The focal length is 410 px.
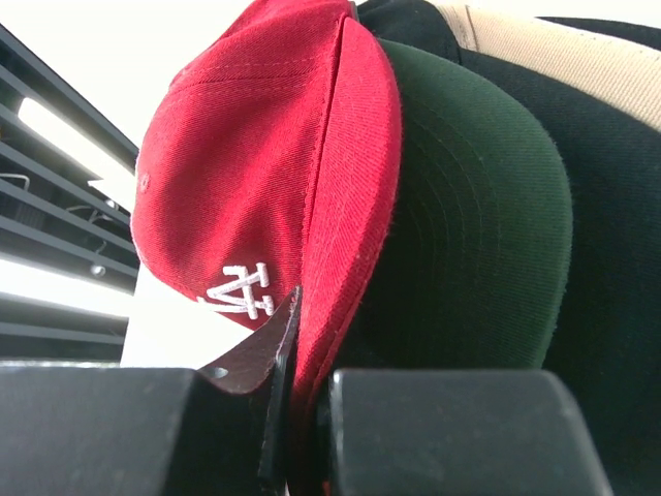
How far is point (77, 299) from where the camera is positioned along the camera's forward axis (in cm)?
231.7

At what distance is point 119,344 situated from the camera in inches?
107.80

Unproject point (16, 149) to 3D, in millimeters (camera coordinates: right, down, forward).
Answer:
(-1477, -492, 1876)

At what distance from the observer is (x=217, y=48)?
146 millimetres

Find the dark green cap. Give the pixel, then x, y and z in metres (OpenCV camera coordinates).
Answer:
[475, 227], at (0.043, -0.008, 0.119)

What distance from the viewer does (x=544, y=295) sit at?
0.111 m

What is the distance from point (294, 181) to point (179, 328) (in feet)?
2.649

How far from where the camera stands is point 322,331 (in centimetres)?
8.3

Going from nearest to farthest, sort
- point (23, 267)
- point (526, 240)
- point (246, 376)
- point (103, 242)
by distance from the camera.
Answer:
1. point (246, 376)
2. point (526, 240)
3. point (23, 267)
4. point (103, 242)

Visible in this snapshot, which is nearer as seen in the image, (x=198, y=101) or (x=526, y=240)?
(x=526, y=240)

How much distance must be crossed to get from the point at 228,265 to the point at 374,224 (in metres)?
0.090

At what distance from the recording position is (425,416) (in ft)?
0.106

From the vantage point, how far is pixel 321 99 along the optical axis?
0.140m

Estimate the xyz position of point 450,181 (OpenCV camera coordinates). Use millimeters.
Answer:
(37, -22, 124)

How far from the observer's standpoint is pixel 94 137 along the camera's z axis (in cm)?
236.2

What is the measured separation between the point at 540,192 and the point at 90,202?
270.4 centimetres

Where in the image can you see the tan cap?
(557, 52)

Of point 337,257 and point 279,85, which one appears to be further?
point 279,85
